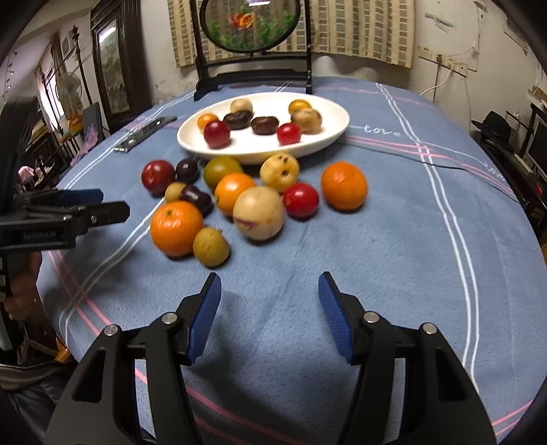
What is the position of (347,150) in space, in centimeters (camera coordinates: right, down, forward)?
(10.0, -9.5, 25.1)

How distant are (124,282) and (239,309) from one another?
0.342 ft

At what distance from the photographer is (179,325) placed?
70mm

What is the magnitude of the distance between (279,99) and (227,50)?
13.29 inches

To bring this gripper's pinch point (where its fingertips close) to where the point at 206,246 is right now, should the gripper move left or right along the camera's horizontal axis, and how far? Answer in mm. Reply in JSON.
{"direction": "left", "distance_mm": 46}

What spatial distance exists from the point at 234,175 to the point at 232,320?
0.374 feet

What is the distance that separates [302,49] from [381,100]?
717 mm

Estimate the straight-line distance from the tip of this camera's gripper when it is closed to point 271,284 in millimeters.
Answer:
11

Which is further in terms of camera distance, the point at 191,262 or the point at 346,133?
the point at 346,133

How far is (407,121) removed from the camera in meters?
0.316

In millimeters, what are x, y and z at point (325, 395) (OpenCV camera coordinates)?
(30, 95, 84)

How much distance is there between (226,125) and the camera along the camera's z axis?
0.835ft

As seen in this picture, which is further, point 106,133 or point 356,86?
point 106,133

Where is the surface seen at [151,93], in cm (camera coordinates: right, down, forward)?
(-98.0, -106.4, 128.1)

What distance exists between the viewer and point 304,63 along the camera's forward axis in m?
0.930

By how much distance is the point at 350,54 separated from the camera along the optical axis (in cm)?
75.8

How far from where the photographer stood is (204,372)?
0.315ft

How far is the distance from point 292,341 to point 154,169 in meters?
0.213

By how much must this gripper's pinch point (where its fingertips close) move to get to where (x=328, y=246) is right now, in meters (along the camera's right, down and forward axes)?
(0.043, -0.019, 0.028)

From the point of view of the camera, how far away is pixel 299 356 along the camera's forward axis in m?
0.103

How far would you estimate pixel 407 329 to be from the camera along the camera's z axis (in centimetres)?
6.7

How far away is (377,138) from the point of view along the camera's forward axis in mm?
269

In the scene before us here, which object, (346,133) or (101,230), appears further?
(346,133)

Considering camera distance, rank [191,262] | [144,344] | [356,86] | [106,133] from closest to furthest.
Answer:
1. [144,344]
2. [191,262]
3. [356,86]
4. [106,133]

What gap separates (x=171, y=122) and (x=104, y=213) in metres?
0.372

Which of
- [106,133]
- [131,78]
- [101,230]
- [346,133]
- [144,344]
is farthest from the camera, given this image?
[106,133]

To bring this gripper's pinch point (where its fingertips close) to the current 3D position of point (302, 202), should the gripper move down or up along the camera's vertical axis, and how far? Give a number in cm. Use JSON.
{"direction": "up", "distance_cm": 5.4}
